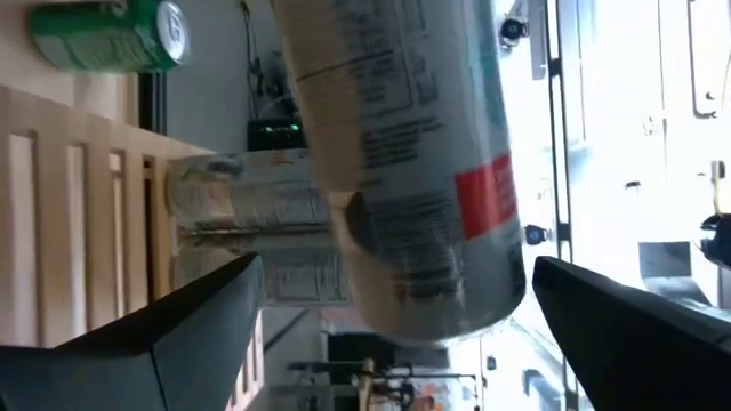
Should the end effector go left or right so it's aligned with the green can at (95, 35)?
left
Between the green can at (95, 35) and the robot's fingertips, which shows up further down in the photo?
the robot's fingertips
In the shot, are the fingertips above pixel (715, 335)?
yes
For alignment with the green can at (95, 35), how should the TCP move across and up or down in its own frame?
left: 25.9 centimetres and up: 8.2 centimetres
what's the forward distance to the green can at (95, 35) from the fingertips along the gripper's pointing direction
26.4 centimetres
